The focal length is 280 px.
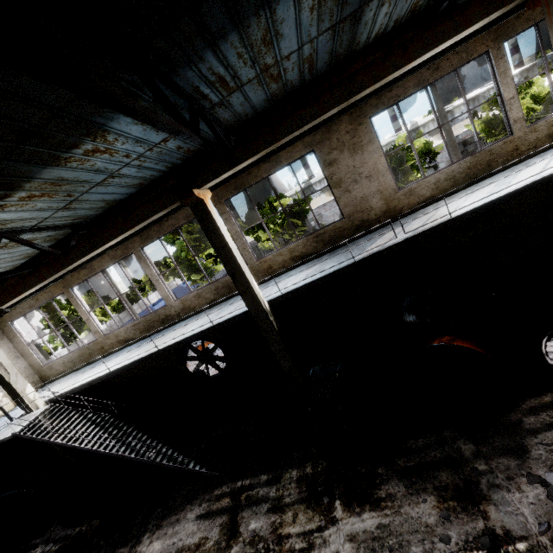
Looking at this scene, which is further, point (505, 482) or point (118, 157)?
point (118, 157)

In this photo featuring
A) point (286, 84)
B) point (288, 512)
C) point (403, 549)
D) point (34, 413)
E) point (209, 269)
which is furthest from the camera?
point (209, 269)

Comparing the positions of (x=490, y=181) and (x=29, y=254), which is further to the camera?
(x=29, y=254)

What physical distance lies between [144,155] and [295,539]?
10443 mm

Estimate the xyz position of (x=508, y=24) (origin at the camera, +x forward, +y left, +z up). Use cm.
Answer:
(799, -671, 728)

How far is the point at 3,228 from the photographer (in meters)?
8.09

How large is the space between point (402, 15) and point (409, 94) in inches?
78.5

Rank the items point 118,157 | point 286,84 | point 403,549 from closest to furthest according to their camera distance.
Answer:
point 403,549
point 118,157
point 286,84

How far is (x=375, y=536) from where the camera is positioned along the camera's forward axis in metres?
5.39

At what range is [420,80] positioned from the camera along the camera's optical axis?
339 inches

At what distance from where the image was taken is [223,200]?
1045cm

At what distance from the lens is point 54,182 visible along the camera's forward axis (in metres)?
7.07

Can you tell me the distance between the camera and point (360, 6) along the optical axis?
6.40 meters

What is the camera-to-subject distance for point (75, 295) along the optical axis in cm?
1245

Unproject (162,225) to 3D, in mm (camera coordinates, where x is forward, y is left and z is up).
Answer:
(10945, 4498, 2001)

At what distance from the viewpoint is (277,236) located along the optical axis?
24719mm

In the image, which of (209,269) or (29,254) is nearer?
(29,254)

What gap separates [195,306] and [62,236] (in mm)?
6142

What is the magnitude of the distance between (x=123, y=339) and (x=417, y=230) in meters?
12.8

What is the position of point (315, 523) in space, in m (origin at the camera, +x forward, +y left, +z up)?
(6.12, -0.87, -5.46)

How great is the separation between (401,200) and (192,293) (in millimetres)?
8875

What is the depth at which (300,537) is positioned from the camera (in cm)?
602

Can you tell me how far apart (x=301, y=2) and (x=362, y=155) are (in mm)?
4929
